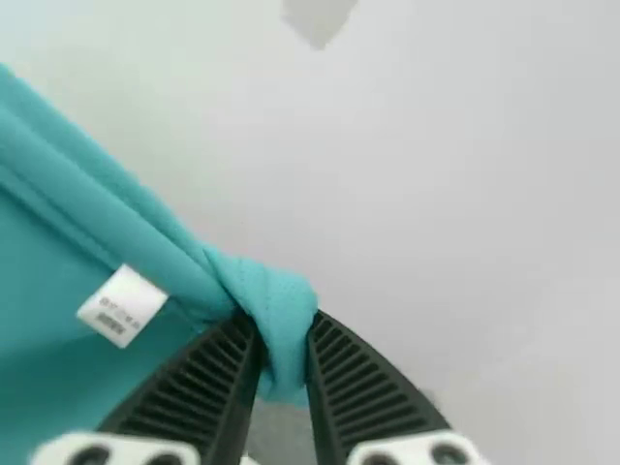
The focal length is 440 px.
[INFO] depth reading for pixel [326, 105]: 46.6cm.
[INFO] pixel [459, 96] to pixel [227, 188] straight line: 28.8cm.
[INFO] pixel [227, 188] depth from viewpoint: 54.3cm.
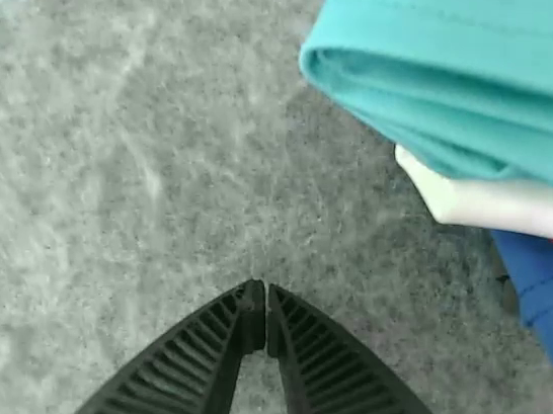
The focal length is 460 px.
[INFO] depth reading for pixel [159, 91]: 14.0cm.
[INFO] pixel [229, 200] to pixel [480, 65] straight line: 8.2cm.
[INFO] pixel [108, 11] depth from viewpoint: 14.4cm.
